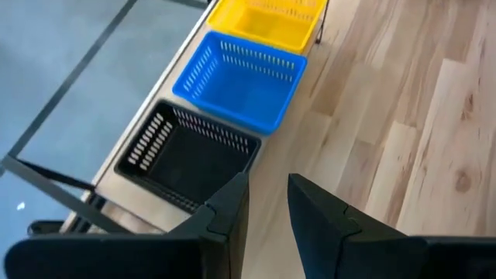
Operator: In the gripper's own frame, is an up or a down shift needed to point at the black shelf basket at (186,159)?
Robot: down
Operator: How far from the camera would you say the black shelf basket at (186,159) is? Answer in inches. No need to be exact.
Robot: 15
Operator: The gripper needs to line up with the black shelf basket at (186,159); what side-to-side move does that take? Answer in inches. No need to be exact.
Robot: 4 to the left
